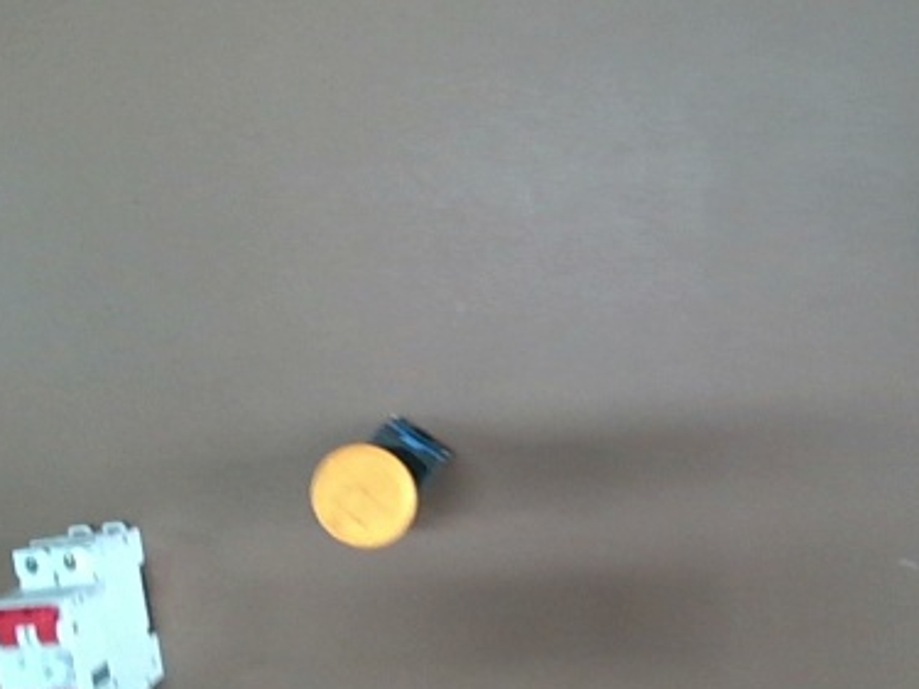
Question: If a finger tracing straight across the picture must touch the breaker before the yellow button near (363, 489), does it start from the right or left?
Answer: Left.

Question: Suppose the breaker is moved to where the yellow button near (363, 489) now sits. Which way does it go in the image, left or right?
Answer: Right.

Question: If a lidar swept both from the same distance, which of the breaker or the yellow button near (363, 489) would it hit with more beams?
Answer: The breaker.

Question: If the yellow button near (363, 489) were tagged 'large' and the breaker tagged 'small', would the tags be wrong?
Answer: Yes.

